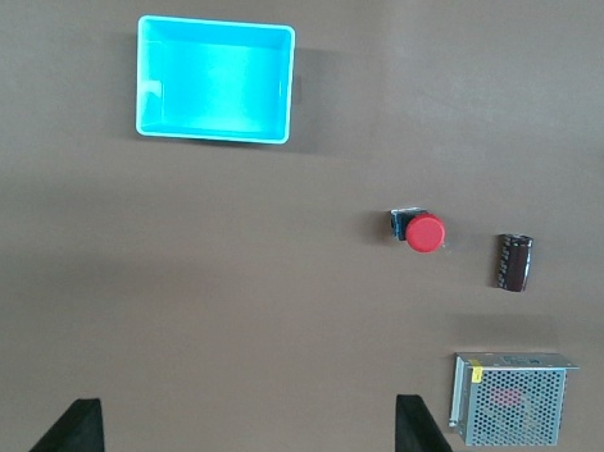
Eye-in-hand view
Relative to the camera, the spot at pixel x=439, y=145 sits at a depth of 55.3 centimeters.
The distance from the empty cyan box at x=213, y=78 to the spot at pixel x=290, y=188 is 14.4 centimeters.
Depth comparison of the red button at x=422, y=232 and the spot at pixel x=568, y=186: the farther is the spot at pixel x=568, y=186.
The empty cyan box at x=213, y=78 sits 52.4 centimeters from the camera.
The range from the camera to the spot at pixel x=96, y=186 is 53.4 centimeters.
